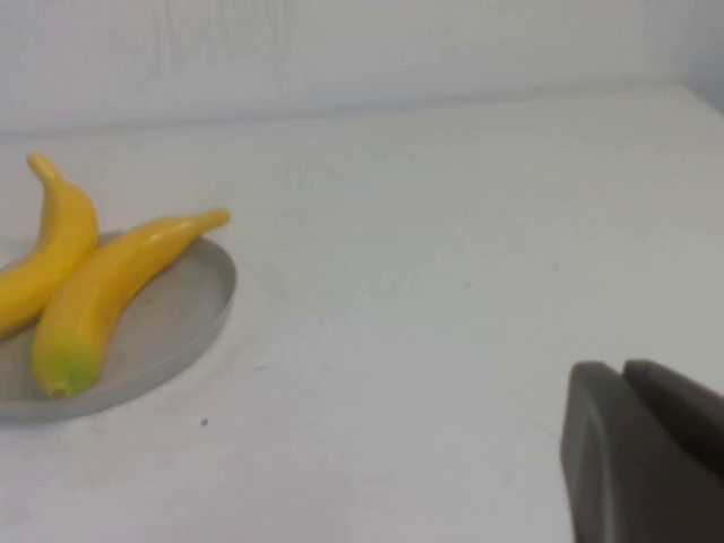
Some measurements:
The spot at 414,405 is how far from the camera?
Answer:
Approximately 37.0cm.
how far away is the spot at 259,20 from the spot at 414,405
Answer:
The distance is about 48.7cm.
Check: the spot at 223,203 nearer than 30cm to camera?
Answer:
Nope.
